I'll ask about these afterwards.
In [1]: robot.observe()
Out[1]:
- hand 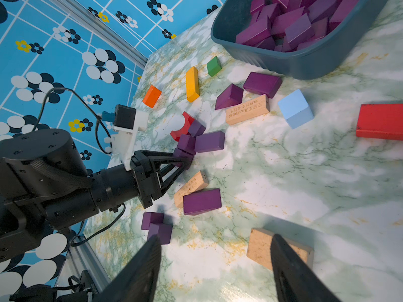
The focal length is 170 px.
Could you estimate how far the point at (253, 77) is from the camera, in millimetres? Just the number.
277
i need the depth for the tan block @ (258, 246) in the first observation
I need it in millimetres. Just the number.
179
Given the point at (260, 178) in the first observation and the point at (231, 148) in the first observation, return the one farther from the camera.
point at (231, 148) in the first observation
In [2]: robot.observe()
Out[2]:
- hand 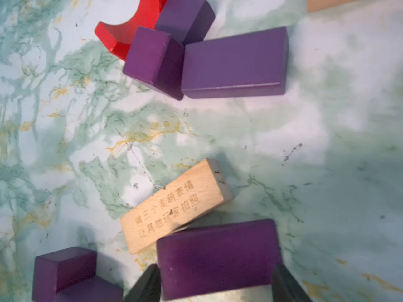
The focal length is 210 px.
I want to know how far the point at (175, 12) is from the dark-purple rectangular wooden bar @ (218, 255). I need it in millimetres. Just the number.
144
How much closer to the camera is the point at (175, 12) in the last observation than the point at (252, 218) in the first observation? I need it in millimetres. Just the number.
79
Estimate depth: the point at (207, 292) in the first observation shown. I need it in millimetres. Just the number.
231
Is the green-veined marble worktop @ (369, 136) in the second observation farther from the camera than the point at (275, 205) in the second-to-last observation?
Nope
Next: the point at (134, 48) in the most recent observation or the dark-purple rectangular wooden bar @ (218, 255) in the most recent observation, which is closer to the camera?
dark-purple rectangular wooden bar @ (218, 255) in the most recent observation
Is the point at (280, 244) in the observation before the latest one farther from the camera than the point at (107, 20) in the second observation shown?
Nope
